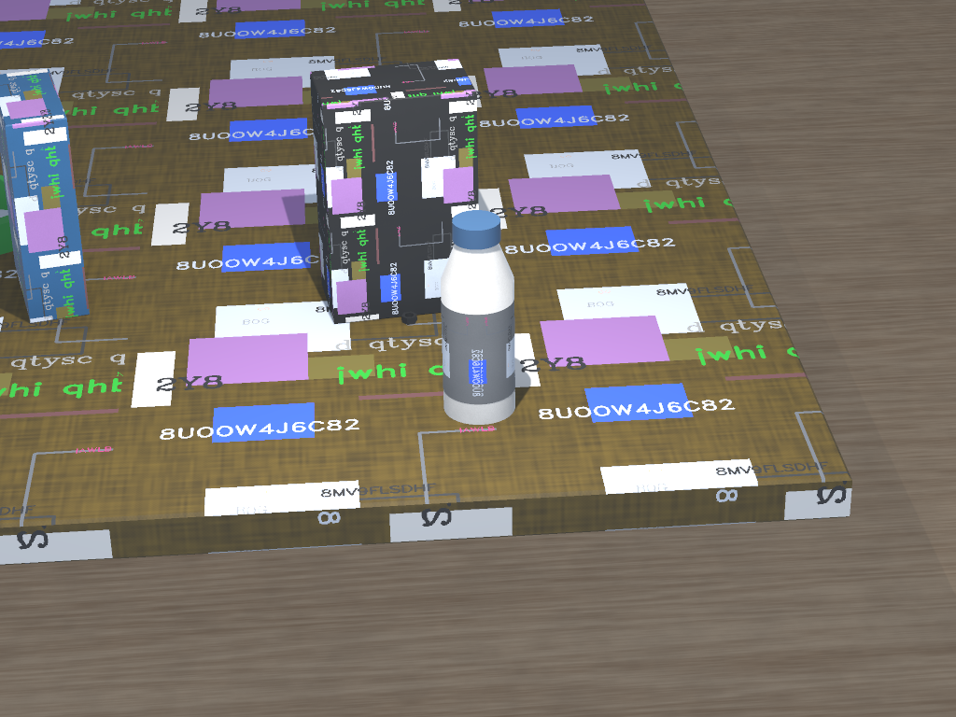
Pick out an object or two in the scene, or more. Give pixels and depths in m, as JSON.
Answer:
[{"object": "bottle", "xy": [478, 323], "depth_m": 1.347}]

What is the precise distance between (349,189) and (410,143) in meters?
0.051

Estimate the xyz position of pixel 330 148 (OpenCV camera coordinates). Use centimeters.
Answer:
(-9.9, -14.0, 144.2)

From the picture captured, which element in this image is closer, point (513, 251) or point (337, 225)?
point (337, 225)

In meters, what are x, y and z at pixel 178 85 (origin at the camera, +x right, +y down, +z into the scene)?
(-0.263, -0.240, 1.903)

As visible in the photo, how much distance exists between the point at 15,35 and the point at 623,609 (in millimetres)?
1087

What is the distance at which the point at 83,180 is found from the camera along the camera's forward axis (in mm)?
1726

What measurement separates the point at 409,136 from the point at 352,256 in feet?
0.309

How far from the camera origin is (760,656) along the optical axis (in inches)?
101.92

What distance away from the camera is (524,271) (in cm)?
157.3

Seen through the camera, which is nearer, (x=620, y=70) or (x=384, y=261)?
(x=384, y=261)

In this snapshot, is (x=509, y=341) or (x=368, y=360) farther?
(x=368, y=360)

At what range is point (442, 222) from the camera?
148.4 cm

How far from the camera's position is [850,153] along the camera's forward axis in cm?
389.4

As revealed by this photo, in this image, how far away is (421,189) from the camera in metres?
1.469

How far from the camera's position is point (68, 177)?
1.471m

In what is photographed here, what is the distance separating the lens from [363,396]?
4.648 feet

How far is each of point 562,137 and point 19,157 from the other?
0.506m
